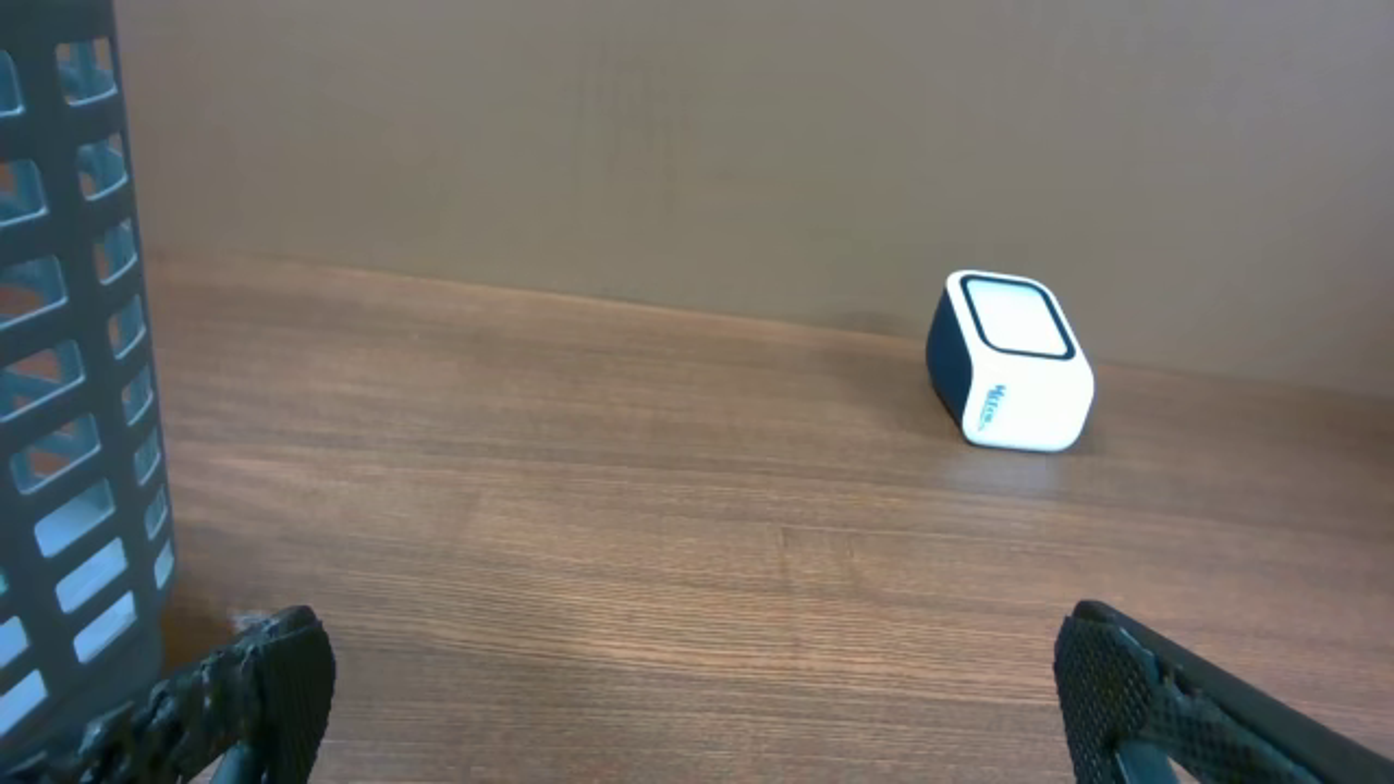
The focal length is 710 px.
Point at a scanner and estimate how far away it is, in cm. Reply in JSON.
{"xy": [1009, 358], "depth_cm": 47.4}
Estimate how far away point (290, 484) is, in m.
0.357
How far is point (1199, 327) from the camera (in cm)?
64.6
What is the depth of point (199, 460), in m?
0.363
